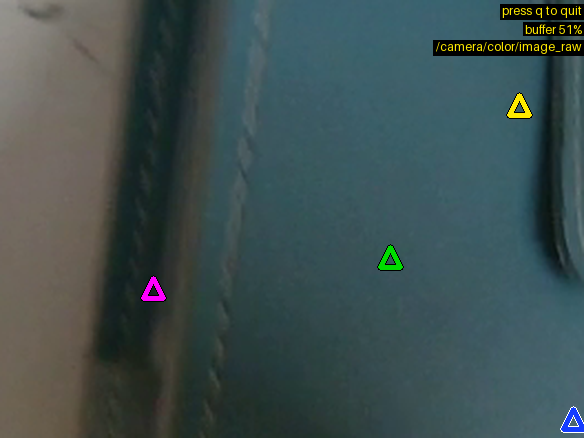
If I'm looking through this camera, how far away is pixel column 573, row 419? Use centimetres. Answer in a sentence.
It's roughly 11 centimetres from the lens.

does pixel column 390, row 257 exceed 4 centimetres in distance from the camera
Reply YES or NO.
YES

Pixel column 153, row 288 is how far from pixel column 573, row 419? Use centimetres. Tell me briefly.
Best guess: 5 centimetres.

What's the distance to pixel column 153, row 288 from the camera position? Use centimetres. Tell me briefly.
9 centimetres.

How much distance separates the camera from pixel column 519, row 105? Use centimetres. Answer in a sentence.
Pixel column 519, row 105 sits about 10 centimetres away.

